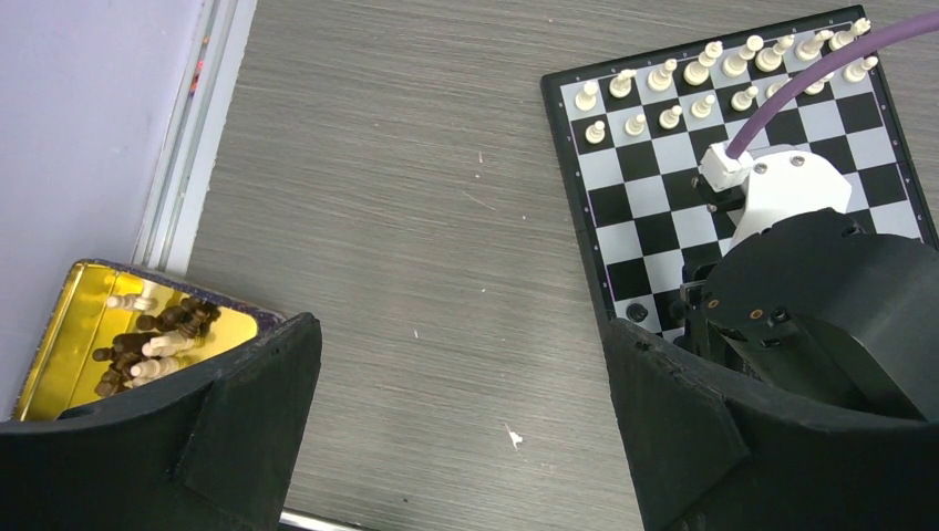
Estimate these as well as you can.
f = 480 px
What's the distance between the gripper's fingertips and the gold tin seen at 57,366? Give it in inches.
16.9 inches.
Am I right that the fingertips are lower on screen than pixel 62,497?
No.
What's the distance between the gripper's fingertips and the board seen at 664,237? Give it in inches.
11.8 inches.
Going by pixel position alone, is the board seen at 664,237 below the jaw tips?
No.
